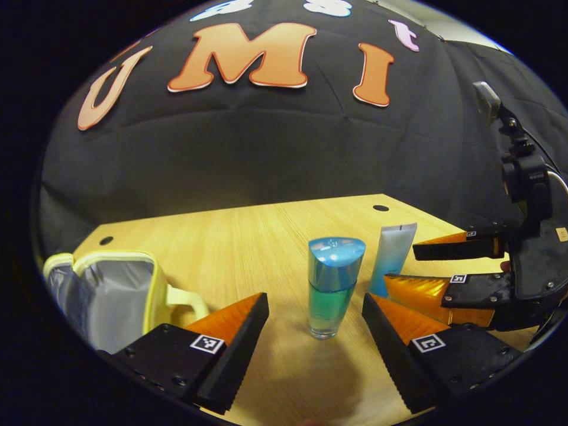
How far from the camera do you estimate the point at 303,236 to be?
15.08 inches

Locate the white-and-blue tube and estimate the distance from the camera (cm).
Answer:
(392,260), 17.2 cm

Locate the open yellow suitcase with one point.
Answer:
[108, 290]

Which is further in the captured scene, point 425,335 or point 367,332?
point 367,332

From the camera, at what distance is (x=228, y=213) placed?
0.507 meters

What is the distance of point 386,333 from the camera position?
7.7cm

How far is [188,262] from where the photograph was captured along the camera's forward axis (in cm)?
31.4

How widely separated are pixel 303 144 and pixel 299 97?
15.3cm

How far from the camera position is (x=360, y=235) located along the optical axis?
0.373 meters

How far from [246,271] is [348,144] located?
0.493 m

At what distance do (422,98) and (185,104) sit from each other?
2.775 ft

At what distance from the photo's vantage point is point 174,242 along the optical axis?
0.370 meters

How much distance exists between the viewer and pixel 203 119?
1.297 feet

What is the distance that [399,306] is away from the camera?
0.101 m

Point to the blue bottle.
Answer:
(330,284)

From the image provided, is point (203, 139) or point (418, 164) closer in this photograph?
point (203, 139)

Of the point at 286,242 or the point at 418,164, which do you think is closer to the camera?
the point at 286,242

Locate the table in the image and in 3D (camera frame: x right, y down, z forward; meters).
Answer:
(244,236), at (-0.085, 0.057, 0.395)

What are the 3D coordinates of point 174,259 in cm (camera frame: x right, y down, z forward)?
(-22.0, 9.9, 31.8)

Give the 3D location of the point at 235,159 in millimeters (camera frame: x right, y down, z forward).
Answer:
(-128, -155, 462)

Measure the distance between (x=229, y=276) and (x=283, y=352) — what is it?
16.2 centimetres
